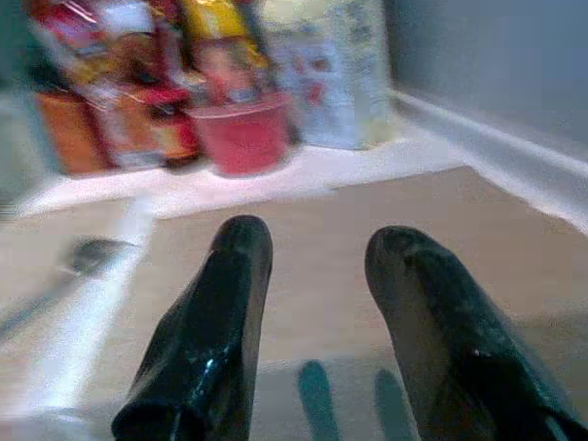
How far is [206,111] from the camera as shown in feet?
1.52

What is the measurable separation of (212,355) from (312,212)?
0.992ft

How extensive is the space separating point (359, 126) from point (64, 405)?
393mm

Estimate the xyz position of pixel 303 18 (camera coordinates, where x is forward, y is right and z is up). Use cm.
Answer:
(44.8, 1.0, 23.1)

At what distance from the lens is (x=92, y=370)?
227 mm

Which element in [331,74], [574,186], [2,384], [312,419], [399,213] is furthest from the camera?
[331,74]

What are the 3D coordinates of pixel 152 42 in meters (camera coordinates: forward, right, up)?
(0.497, -0.180, 0.227)

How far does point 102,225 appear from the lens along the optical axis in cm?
40.5

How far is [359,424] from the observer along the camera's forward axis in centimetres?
18.7

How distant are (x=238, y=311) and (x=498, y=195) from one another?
320 millimetres

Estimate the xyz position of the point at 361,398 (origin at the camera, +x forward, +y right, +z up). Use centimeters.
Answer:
(19.5, 3.3, -8.8)

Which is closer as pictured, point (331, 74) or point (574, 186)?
point (574, 186)

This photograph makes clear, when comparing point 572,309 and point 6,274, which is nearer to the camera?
point 572,309

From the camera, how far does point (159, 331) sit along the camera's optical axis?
0.212 feet

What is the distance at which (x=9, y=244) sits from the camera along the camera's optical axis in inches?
15.61

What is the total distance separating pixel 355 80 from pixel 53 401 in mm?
403

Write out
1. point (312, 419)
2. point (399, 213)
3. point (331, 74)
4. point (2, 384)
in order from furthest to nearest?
point (331, 74) > point (399, 213) > point (2, 384) > point (312, 419)

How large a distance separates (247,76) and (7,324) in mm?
339

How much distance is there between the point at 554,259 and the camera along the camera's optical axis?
0.25 meters

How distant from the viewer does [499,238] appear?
27.5 cm

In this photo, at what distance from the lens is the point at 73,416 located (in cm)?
20.8

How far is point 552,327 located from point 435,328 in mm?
183
